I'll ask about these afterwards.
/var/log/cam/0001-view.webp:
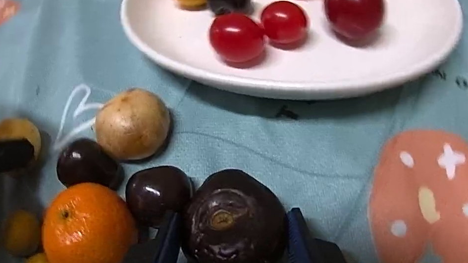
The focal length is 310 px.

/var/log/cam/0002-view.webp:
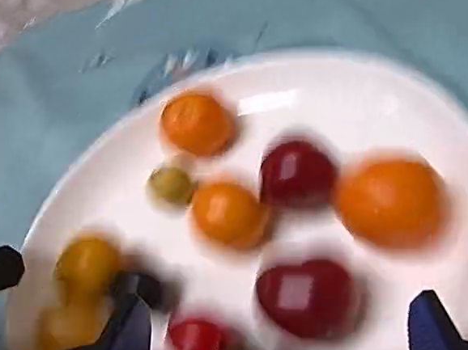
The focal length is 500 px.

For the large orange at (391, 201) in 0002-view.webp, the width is 4.9 cm.
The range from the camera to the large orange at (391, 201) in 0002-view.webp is 19.4 cm.
